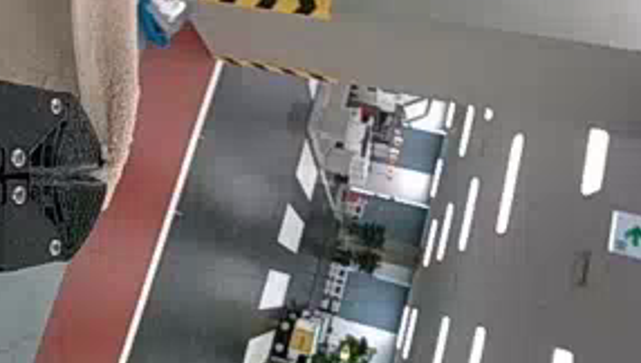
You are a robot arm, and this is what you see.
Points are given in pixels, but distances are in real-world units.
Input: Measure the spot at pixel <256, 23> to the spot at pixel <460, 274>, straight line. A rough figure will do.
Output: about 660 centimetres
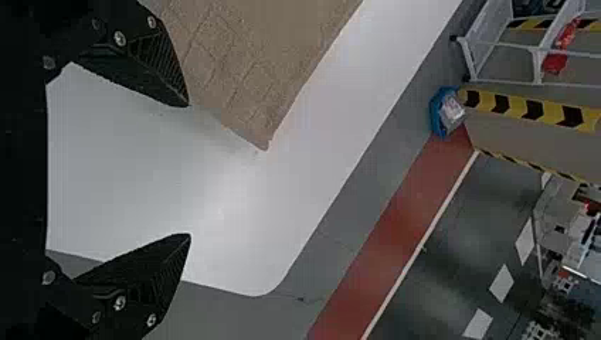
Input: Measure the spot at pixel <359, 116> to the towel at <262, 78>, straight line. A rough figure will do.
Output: about 17 centimetres
